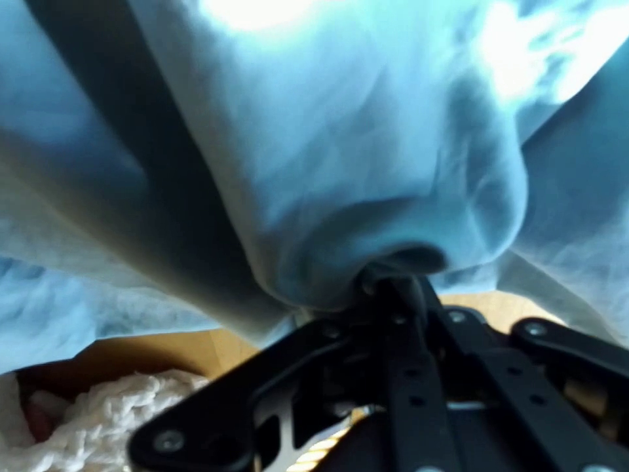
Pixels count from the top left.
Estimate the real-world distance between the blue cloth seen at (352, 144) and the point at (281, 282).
Roughly 4.5 cm
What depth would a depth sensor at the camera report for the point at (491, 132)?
Roughly 11.7 cm
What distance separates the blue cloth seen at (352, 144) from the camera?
Roughly 11.5 cm
